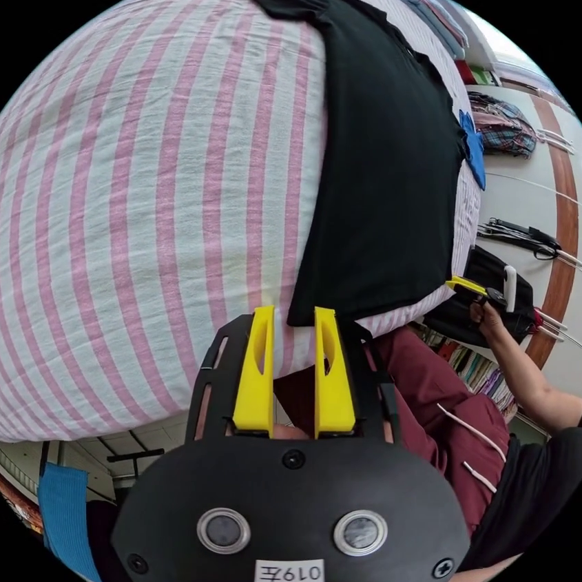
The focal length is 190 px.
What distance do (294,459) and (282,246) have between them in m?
0.159

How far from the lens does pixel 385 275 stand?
0.857 ft

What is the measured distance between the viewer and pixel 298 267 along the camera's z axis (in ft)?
0.623

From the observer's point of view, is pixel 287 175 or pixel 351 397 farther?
pixel 287 175

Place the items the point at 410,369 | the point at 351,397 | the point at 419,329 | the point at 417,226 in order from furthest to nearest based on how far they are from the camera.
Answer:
the point at 419,329
the point at 410,369
the point at 417,226
the point at 351,397

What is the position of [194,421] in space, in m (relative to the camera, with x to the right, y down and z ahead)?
(-0.037, 0.048, 0.057)

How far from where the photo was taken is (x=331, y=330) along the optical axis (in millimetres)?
102

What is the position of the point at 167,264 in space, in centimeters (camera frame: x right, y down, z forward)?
(-9.2, -2.1, 12.7)

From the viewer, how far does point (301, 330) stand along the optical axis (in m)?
0.214

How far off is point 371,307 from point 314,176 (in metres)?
0.186

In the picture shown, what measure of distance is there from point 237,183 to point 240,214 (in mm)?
26

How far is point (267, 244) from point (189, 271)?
6.9 centimetres

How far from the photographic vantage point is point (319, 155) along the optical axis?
0.547 ft

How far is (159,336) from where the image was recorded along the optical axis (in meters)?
0.133

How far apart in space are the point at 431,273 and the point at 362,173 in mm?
307

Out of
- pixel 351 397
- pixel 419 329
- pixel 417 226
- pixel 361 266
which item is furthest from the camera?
pixel 419 329

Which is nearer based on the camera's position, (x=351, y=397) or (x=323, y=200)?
(x=351, y=397)

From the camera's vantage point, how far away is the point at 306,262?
18.7cm

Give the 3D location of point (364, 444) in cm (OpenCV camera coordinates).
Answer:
(2.3, 4.6, 4.4)

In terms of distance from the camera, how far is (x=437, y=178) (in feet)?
0.989

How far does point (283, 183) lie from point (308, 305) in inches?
4.74

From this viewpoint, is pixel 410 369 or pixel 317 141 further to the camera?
pixel 410 369

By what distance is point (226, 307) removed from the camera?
0.163m
